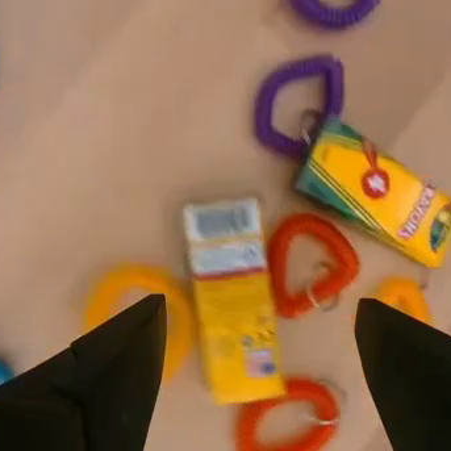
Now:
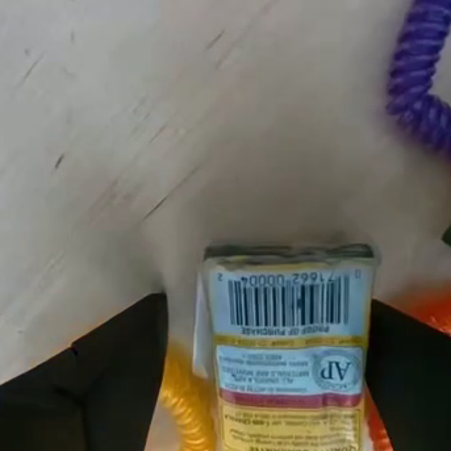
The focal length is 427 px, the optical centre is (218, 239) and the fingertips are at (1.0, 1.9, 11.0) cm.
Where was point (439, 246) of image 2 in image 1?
[287, 194]
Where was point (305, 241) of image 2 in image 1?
[228, 196]
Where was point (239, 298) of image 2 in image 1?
[202, 220]
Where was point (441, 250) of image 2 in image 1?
[288, 196]
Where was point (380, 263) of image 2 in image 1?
[264, 204]
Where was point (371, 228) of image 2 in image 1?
[257, 188]
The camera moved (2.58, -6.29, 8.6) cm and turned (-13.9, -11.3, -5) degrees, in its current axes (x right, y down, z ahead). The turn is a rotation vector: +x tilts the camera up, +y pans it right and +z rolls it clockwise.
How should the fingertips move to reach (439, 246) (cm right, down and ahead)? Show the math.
Match in image 1: (287, 194)
Lens distortion: small
Without the rotation = (287, 194) rotated by (13.9, 11.3, 5) degrees = (394, 89)
Parallax in y = 89 - 246 = -157 px
Pixels from centre = 89 - 239 = -150 px
Depth = (focal length * move down - pixels from centre * move ahead) / parallax = (427 * (-6.29) - (-150) * 8.6) / (-157) = (-2685.83 - (-1290)) / (-157) = -1395.83 / (-157) = 8.9 cm
Right of the camera = (x - centre x) * depth / focal length = (439 - 218) * 8.9 / 427 = 4.6 cm
Down from the camera = (y - centre y) * depth / focal length = (246 - 239) * 8.9 / 427 = 0.1 cm
From the fingertips = (right, down, depth) - fingertips = (4.6, 0.1, 8.9) - (1.0, 1.9, 11.0) = (3.6, -1.8, -2.1) cm
Between the fingers? no
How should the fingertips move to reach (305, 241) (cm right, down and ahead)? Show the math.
Match in image 1: (228, 196)
Lens distortion: small
Without the rotation = (228, 196) rotated by (13.9, 11.3, 5) degrees = (326, 89)
Parallax in y = 89 - 241 = -152 px
Pixels from centre = 89 - 239 = -150 px
Depth = (focal length * move down - pixels from centre * move ahead) / parallax = (427 * (-6.29) - (-150) * 8.6) / (-152) = (-2685.83 - (-1290)) / (-152) = -1395.83 / (-152) = 9.2 cm
Right of the camera = (x - centre x) * depth / focal length = (305 - 218) * 9.2 / 427 = 1.9 cm
Down from the camera = (y - centre y) * depth / focal length = (241 - 239) * 9.2 / 427 = 0.0 cm
From the fingertips = (right, down, depth) - fingertips = (1.9, 0.0, 9.2) - (1.0, 1.9, 11.0) = (0.9, -1.9, -1.8) cm
Between the fingers? no
